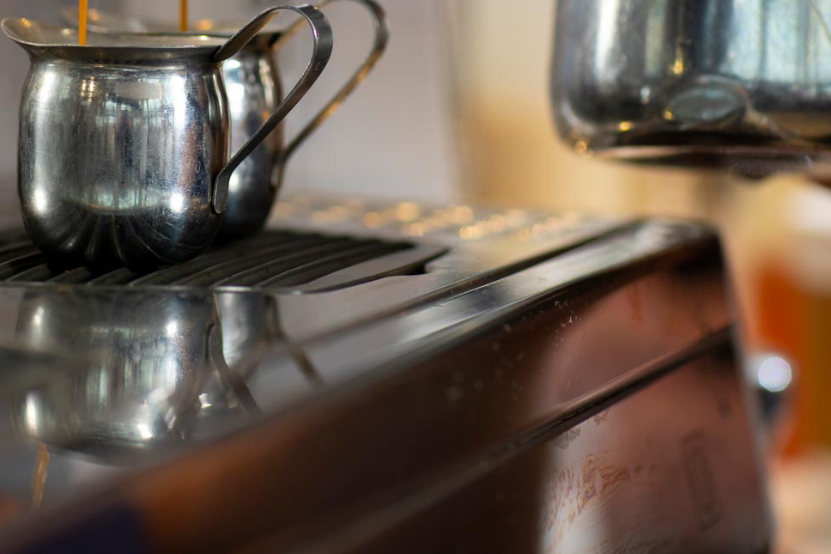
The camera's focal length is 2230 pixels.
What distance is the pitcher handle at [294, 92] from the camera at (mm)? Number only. 509
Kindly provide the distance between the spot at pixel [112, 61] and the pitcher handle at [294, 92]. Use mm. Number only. 52
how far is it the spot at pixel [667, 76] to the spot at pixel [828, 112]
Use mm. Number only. 38
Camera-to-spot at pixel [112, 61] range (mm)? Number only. 476
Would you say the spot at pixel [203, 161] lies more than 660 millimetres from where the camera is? no
